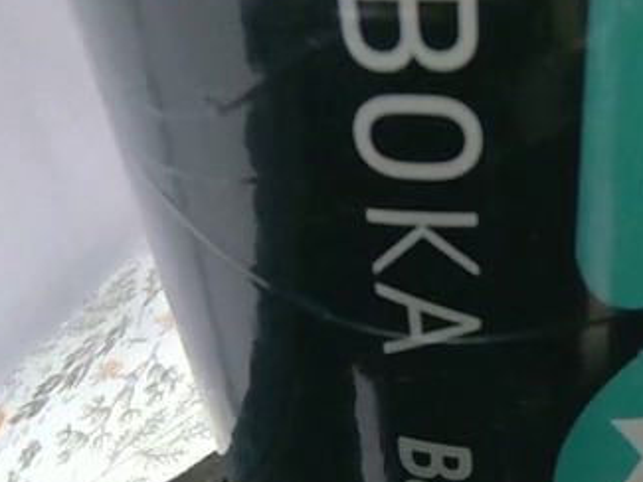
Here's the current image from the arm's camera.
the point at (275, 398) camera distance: 83 mm
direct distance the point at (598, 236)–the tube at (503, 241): 7 mm
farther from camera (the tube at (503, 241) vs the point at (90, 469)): the point at (90, 469)
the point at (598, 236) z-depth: 64 mm
